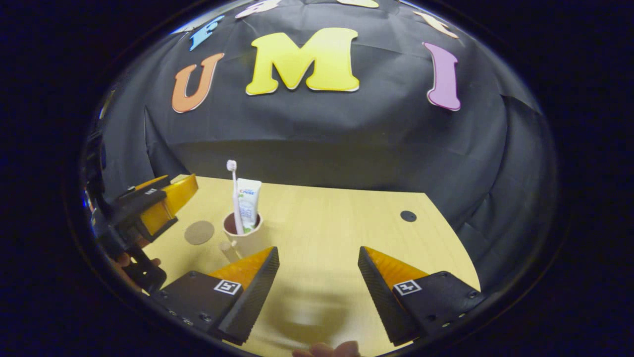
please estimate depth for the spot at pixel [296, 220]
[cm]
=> 41.2
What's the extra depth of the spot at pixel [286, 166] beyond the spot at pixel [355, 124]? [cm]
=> 11.1
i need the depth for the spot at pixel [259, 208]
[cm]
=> 45.4
